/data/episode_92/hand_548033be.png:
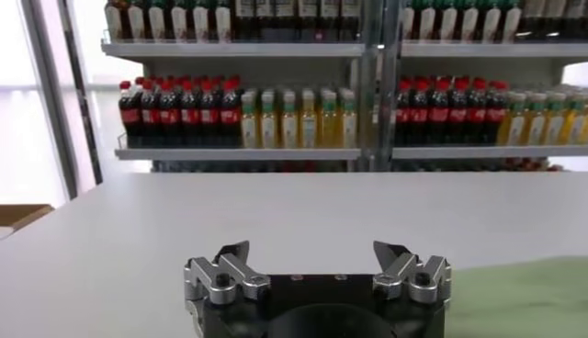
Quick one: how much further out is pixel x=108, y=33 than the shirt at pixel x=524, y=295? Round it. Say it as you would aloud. seventy-two centimetres
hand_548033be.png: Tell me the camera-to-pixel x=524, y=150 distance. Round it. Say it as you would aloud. one hundred eleven centimetres
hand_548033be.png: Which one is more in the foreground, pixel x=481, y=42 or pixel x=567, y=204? pixel x=567, y=204
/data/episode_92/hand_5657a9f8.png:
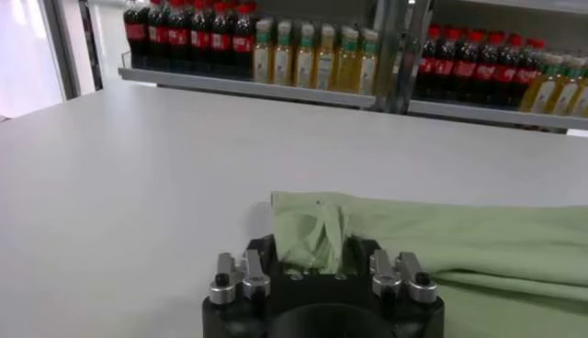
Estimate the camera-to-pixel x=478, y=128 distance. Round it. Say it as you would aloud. fifty-eight centimetres
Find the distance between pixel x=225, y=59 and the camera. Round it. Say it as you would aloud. one hundred three centimetres
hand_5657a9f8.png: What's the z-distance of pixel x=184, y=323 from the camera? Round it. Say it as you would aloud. eighteen centimetres
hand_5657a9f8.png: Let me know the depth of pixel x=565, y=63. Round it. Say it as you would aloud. one hundred two centimetres
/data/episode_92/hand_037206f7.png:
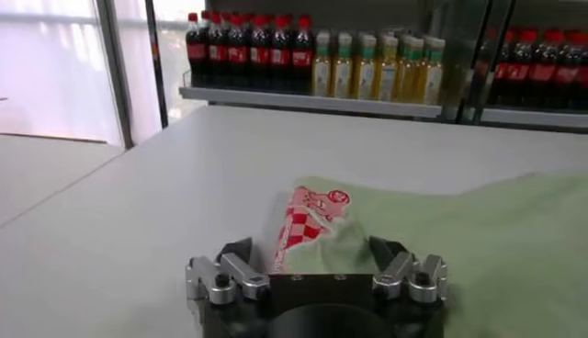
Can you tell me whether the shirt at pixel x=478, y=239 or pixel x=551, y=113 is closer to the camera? the shirt at pixel x=478, y=239
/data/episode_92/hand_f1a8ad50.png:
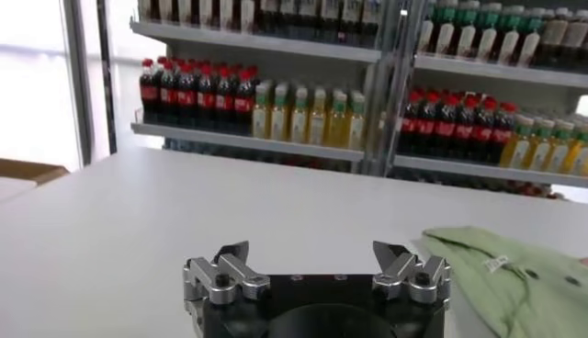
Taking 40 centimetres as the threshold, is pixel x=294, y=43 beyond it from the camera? yes
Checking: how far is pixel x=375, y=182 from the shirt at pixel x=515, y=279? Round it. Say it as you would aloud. thirty-one centimetres
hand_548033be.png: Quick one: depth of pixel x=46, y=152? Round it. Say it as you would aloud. one hundred eighty-six centimetres
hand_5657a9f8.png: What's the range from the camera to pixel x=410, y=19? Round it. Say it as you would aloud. eighty-five centimetres
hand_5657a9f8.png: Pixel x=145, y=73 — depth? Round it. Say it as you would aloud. one hundred four centimetres
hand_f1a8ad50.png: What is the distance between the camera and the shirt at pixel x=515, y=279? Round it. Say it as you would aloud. thirty-eight centimetres
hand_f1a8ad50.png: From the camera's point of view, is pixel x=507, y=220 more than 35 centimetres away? yes
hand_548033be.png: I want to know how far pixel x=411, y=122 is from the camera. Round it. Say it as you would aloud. one hundred ten centimetres
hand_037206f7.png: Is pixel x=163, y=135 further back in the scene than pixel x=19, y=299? yes
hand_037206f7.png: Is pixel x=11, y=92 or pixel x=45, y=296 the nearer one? pixel x=45, y=296
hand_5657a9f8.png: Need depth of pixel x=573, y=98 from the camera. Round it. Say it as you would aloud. one hundred four centimetres
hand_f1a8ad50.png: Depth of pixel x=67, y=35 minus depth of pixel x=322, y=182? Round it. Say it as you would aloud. one hundred thirteen centimetres
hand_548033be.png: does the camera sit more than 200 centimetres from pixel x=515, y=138 no
